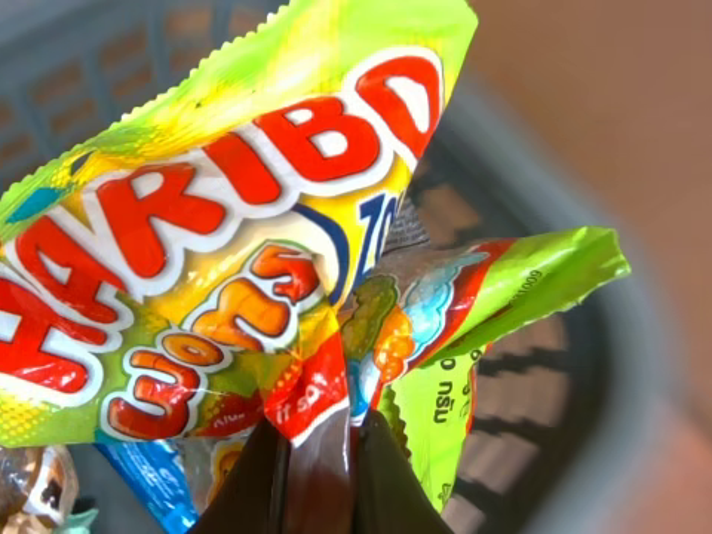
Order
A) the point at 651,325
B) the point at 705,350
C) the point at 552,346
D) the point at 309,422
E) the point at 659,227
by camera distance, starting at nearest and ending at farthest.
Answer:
the point at 309,422
the point at 651,325
the point at 552,346
the point at 659,227
the point at 705,350

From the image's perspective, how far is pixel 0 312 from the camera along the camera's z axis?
0.269 ft

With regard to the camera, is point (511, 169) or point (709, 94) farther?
point (709, 94)

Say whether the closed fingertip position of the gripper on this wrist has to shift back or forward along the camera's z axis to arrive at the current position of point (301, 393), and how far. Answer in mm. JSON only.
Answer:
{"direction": "back", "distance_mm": 20}

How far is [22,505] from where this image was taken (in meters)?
0.283

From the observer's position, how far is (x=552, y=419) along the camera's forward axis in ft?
0.690

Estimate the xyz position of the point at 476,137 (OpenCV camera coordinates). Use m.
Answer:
(0.051, -0.055, 0.209)

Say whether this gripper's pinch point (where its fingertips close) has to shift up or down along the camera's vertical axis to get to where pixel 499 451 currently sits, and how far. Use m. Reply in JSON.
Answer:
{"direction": "down", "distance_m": 0.047}

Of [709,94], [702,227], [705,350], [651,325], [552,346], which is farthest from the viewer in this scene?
[705,350]

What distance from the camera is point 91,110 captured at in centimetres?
23.3

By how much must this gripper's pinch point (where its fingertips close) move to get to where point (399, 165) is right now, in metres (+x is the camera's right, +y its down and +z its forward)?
(0.018, -0.054, 0.003)

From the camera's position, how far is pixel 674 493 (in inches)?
19.47

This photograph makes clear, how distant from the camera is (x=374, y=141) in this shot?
3.78 inches

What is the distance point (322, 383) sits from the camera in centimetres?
7.5

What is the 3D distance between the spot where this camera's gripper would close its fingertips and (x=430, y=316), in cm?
3.4

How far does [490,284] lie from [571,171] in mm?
437

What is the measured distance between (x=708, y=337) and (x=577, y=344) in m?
0.347

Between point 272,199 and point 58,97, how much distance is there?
188mm

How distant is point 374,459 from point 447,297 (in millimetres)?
39

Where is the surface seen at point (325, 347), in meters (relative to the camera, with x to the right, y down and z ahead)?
(-0.005, 0.013, 0.078)

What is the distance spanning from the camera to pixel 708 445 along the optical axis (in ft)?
1.709

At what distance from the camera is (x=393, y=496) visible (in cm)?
6.3

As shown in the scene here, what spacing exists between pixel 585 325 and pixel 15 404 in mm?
203

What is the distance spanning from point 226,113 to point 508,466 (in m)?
0.181

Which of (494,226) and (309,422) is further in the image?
(494,226)

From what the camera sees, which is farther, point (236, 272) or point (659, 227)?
point (659, 227)

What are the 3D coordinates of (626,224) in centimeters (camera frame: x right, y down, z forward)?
(25.3, -4.0, 47.3)
